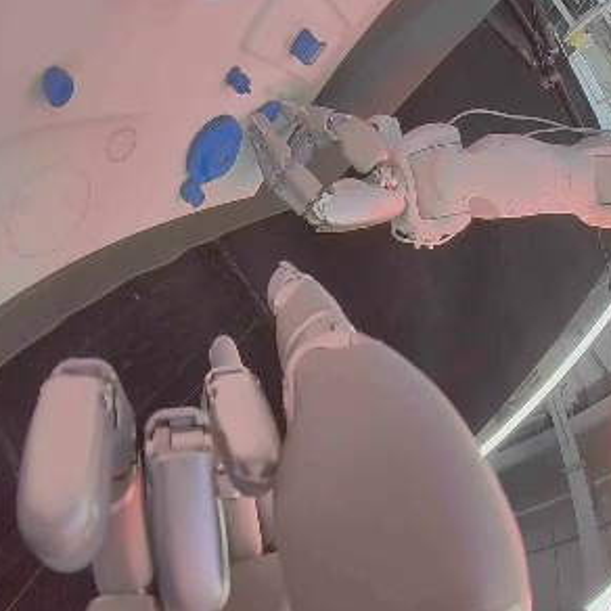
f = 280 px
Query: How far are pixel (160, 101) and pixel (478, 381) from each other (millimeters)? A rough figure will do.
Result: 1300
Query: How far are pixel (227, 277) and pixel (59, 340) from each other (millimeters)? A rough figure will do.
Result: 601
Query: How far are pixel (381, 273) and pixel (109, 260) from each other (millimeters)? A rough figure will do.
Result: 930
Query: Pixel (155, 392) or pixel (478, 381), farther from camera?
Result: pixel (478, 381)
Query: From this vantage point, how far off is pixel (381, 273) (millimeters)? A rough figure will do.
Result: 1047
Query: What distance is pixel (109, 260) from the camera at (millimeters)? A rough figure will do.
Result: 251
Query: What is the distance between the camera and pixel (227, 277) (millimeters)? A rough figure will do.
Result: 1059
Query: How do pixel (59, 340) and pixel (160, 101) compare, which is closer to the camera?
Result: pixel (160, 101)
